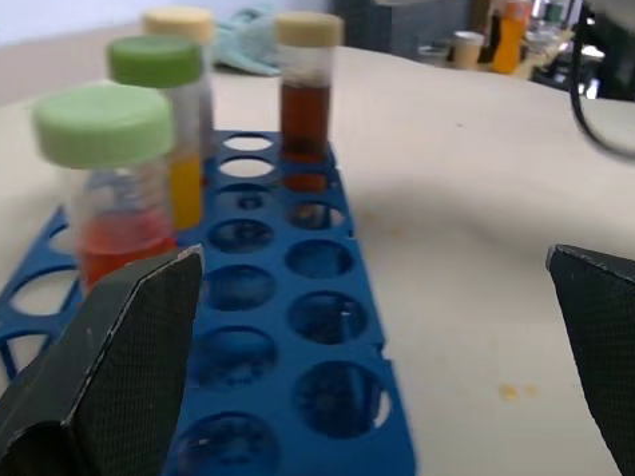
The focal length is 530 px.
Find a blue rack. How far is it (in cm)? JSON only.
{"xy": [293, 440], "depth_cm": 13.3}
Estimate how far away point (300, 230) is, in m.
0.223
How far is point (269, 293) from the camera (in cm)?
19.0
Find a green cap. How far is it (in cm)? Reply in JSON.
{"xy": [100, 126], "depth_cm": 12.4}
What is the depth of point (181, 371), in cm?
8.8
